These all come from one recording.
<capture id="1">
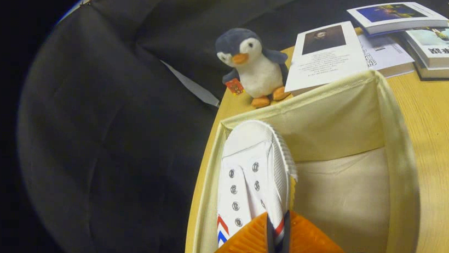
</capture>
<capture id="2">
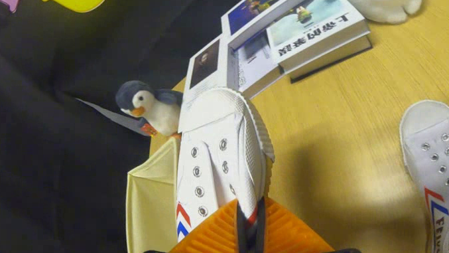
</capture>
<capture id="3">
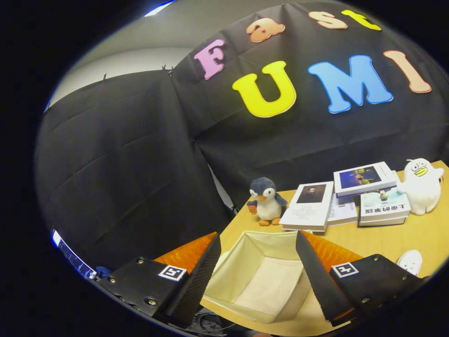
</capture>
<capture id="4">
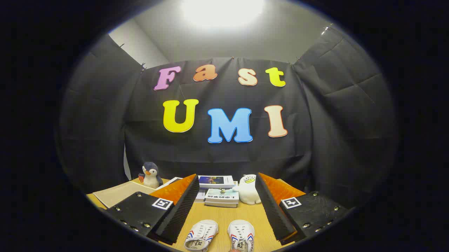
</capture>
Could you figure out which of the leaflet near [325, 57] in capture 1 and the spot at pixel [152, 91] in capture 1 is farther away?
spot at pixel [152, 91] in capture 1
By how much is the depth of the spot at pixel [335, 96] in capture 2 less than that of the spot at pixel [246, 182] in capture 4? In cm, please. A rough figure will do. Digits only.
23
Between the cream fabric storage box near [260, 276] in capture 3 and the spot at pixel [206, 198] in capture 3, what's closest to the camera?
cream fabric storage box near [260, 276] in capture 3
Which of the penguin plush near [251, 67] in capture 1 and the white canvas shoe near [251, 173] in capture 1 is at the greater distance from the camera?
penguin plush
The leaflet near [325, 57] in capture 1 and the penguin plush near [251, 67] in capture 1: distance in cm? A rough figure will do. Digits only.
17
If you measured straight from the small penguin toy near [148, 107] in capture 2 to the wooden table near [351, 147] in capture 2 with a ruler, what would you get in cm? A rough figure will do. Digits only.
48
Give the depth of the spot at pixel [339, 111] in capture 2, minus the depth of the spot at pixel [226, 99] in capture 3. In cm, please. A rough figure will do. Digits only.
-58
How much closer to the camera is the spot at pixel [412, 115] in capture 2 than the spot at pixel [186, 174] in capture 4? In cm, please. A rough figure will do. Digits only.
71
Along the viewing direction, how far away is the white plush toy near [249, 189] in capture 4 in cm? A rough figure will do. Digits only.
50
